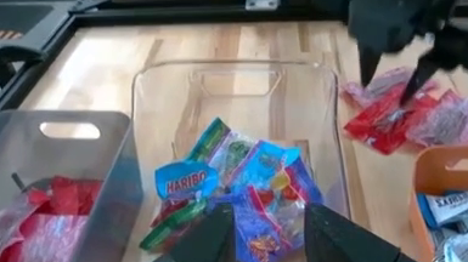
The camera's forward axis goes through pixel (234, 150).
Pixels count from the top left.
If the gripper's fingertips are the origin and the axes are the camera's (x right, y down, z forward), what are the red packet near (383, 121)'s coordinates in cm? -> (15.2, -5.0, 31.8)
